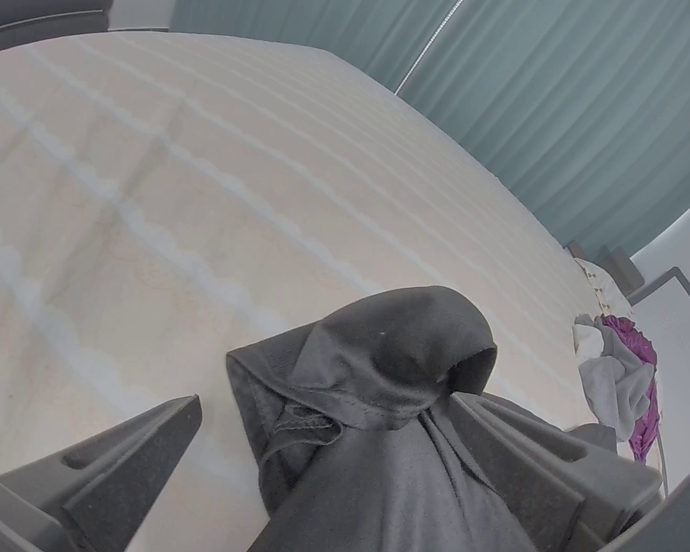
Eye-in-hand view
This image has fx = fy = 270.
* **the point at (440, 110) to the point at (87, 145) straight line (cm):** 144.5
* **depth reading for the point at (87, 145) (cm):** 14.1
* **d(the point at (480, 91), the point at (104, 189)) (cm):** 149.6
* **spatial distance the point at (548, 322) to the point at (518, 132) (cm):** 118.7
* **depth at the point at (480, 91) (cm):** 107.2
